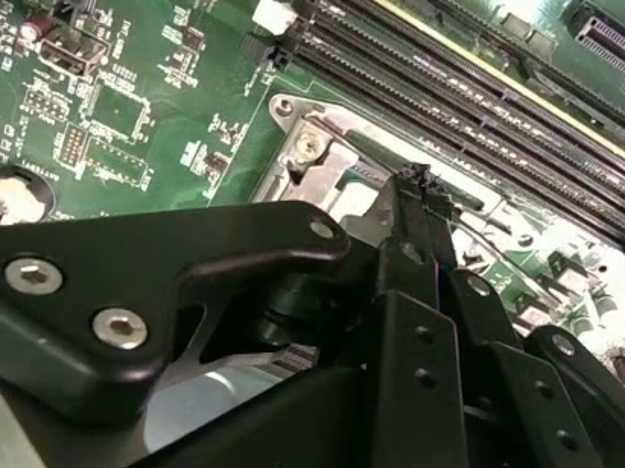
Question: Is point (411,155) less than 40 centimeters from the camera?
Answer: Yes

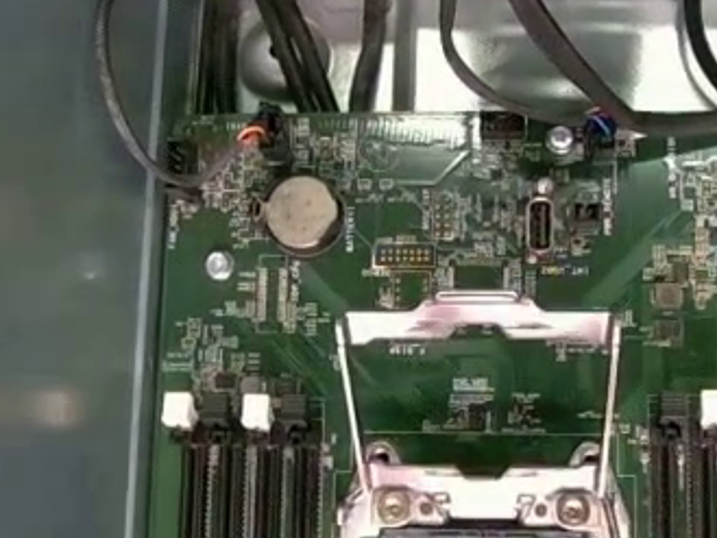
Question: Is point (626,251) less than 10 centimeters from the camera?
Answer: No

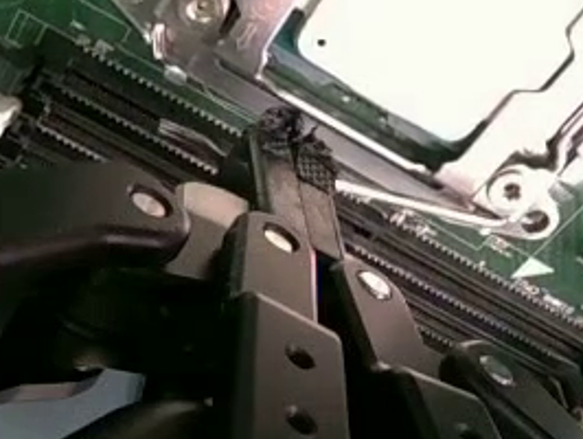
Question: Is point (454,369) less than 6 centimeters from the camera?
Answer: No

